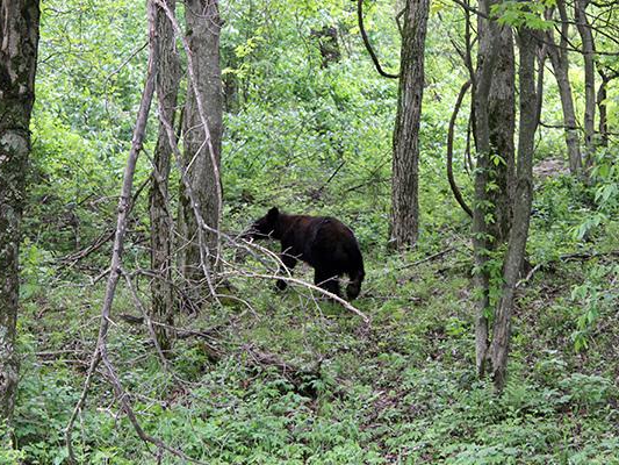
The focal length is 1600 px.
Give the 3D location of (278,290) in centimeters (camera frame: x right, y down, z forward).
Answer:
(-48, 88, 2464)

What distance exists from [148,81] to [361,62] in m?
41.4

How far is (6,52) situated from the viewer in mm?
11440

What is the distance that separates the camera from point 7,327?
11.7 m

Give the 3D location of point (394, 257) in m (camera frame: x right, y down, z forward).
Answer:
(1.40, 0.41, 26.52)

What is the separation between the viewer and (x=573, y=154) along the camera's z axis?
31960 millimetres

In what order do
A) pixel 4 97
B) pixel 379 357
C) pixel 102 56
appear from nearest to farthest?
pixel 4 97 < pixel 379 357 < pixel 102 56

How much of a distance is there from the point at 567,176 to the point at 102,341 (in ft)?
85.9

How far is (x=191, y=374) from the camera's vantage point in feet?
57.4

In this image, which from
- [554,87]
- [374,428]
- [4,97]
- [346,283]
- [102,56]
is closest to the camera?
[4,97]

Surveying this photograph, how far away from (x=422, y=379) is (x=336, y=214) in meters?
15.0

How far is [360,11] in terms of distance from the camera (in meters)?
26.4

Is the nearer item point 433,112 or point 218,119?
point 218,119

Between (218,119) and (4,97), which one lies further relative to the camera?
(218,119)

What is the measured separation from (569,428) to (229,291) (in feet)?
27.8

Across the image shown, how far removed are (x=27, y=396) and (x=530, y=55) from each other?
19.8 ft

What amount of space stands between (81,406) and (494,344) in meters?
9.68

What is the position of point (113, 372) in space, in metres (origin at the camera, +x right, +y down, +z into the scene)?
(-0.81, 0.58, 6.62)

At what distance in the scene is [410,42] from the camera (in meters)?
27.1

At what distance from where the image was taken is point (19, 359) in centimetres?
1219

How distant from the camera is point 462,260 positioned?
81.9 feet

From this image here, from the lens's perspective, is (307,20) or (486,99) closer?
(486,99)

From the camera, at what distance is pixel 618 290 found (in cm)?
1326
